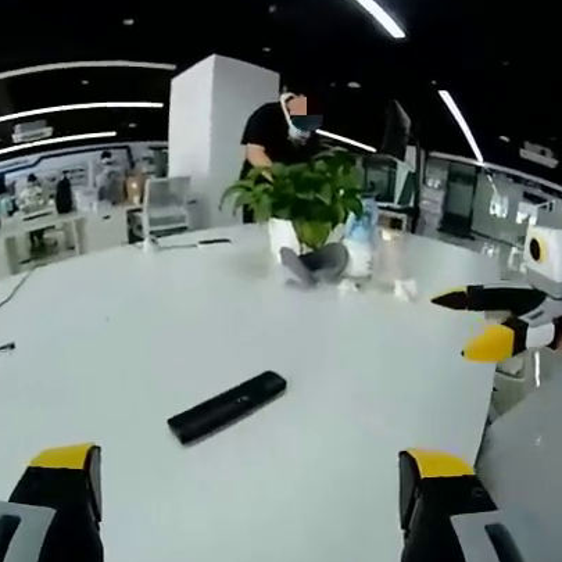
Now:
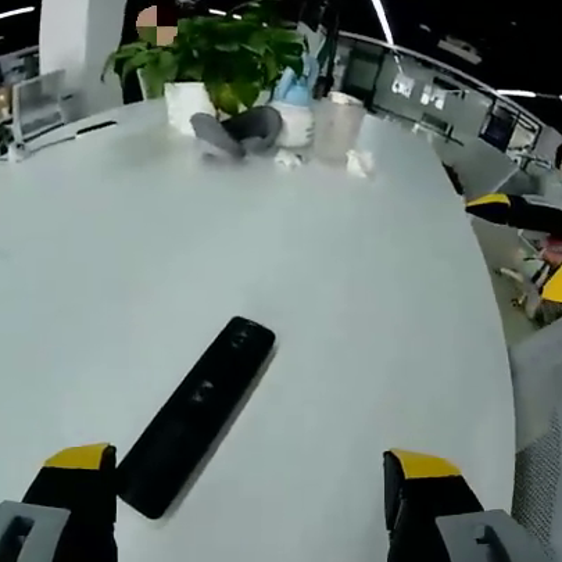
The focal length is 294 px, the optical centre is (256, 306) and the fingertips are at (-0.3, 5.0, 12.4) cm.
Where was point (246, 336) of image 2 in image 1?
[273, 382]
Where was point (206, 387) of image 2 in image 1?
[243, 399]
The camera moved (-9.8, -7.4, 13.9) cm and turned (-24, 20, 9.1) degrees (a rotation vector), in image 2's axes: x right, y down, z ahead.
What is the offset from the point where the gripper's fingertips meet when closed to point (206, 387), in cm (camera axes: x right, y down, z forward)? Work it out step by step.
In image 1: (243, 399)
Lens distortion: small
Without the rotation = (243, 399) rotated by (24, -20, -9.1) degrees = (142, 284)
Shift in y = 284 − 387 = -103 px
Pixels from centre = 284 − 306 = -22 px
Depth = (focal length × move down − pixels from centre × move ahead) / shift = (294 × (-7.4) − (-22) × 13.9) / (-103) = (-2175.6 − (-305.8)) / (-103) = -1869.8 / (-103) = 18.2 cm
Right of the camera ≈ -3.2 cm
Down from the camera ≈ 5.2 cm
From the fingertips = (right, down, depth) − fingertips = (-3.2, 5.2, 18.2) − (-0.3, 5.0, 12.4) = (-2.9, 0.2, 5.8) cm
Between the fingers? no
